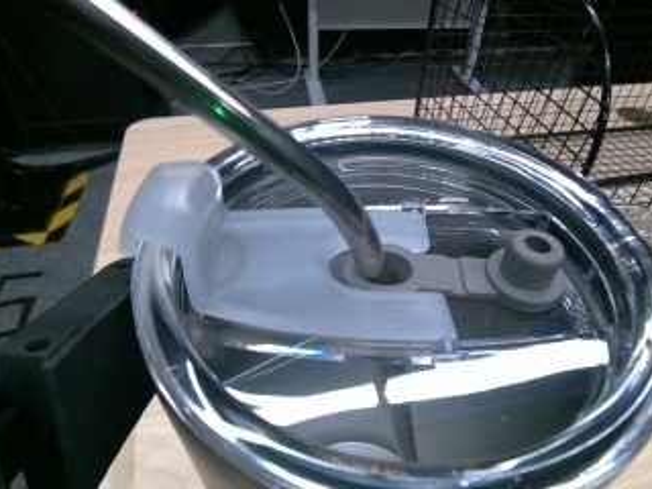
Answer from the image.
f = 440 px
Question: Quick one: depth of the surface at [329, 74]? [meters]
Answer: Approximately 2.215 meters.

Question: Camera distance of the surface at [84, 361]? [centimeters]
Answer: Approximately 6.6 centimeters.

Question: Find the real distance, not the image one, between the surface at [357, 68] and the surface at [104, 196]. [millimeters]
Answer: Approximately 1442 millimeters.

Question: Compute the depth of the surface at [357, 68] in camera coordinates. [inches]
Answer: Approximately 90.0 inches.

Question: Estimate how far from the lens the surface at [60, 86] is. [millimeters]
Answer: Approximately 1484 millimeters.

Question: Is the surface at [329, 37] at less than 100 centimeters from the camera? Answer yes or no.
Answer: No.

